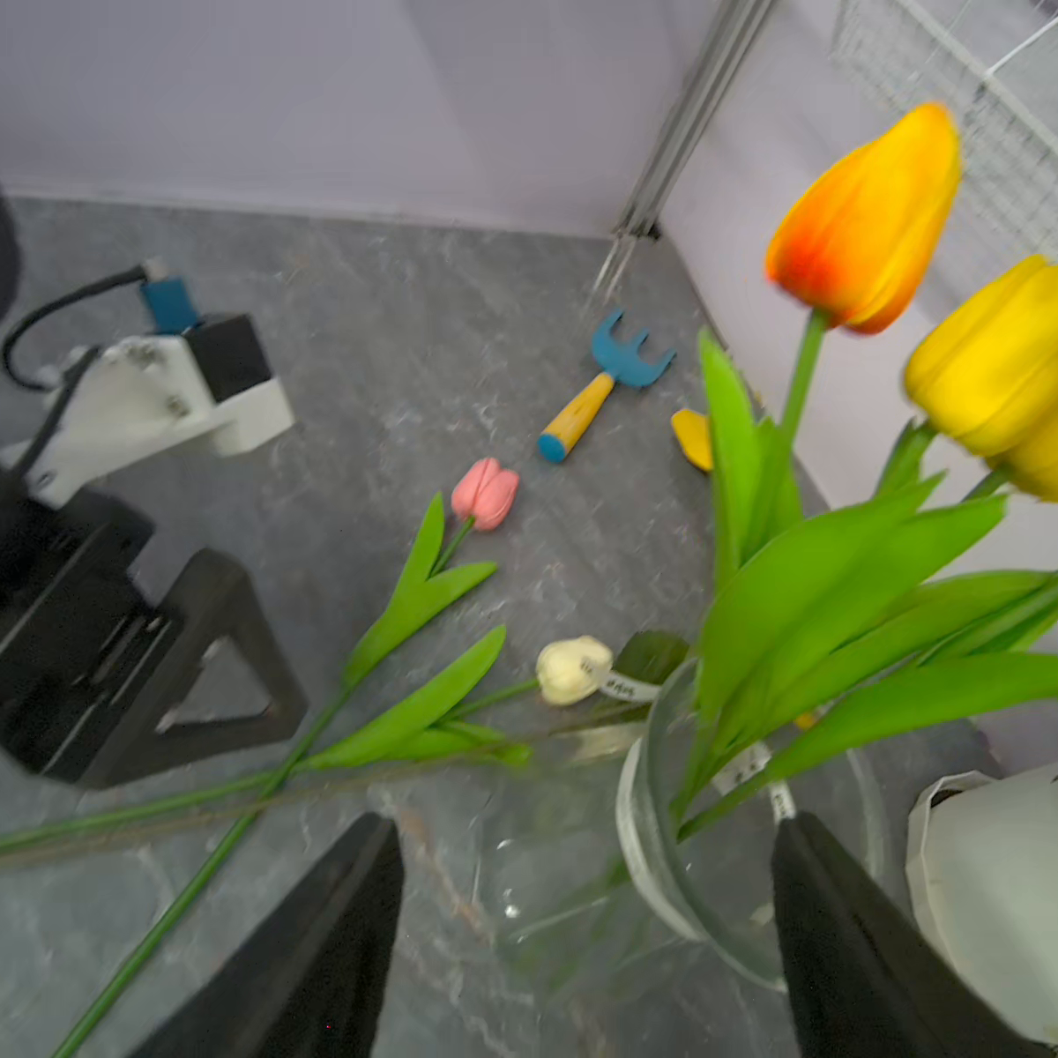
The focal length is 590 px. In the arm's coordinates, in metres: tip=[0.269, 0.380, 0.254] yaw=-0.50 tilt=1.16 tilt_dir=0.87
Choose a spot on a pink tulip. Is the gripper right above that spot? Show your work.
Pink tulip: pixel (486, 490)
Spot straight below the gripper: (365, 943)
Offset right in the picture: about 0.021 m
Offset up in the picture: about 0.233 m
Picture right, in the arm's axes = (cos(yaw), sin(yaw)) = (cos(-0.50), sin(-0.50)) = (0.878, -0.479)
Picture up, in the arm's axes = (-sin(yaw), cos(yaw)) = (0.479, 0.878)
Move = offset right * picture right + offset up * picture up = 0.021 * (0.878, -0.479) + 0.233 * (0.479, 0.878) = (0.130, 0.195) m
Goal = tip + move = (0.269, 0.380) + (0.130, 0.195) = (0.399, 0.575) m
Length of the move = sqrt(0.130^2 + 0.195^2) = 0.234 m
Lined up (within 0.02 m)? 0.234 >= 0.02, so no
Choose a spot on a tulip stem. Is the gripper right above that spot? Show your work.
Tulip stem: pixel (780, 453)
Spot straight below the gripper: (365, 943)
Offset right in the picture: about 0.059 m
Offset up in the picture: about 0.100 m
Picture right, in the arm's axes = (cos(yaw), sin(yaw)) = (cos(-0.50), sin(-0.50)) = (0.878, -0.479)
Picture up, in the arm's axes = (-sin(yaw), cos(yaw)) = (0.479, 0.878)
Move = offset right * picture right + offset up * picture up = 0.059 * (0.878, -0.479) + 0.100 * (0.479, 0.878) = (0.100, 0.060) m
Goal = tip + move = (0.269, 0.380) + (0.100, 0.060) = (0.369, 0.440) m
Length of the move = sqrt(0.100^2 + 0.060^2) = 0.117 m
Lined up (within 0.02 m)? 0.117 >= 0.02, so no
